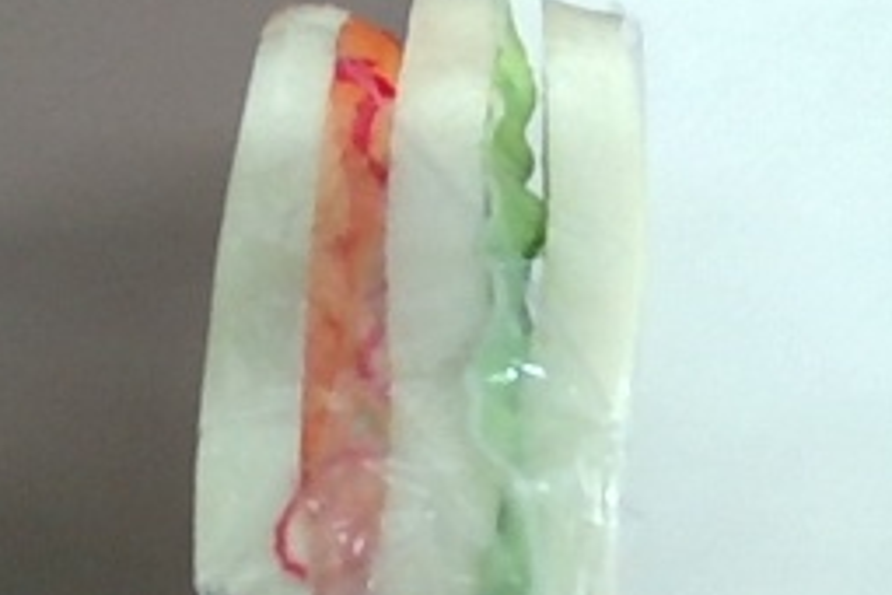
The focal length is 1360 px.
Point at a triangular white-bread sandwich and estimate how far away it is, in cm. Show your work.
Position in the image: (425, 302)
Edges: (198, 555), (610, 582)
Span in the image = √((610 - 198)² + (582 - 555)²) = 413 px
True span ≈ 4.0 cm
Depth = focal length × true span / span in the image = 1360 × 4.0 / 413 = 13.2 cm
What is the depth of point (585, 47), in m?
0.161
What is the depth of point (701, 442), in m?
0.444
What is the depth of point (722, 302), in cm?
43.3
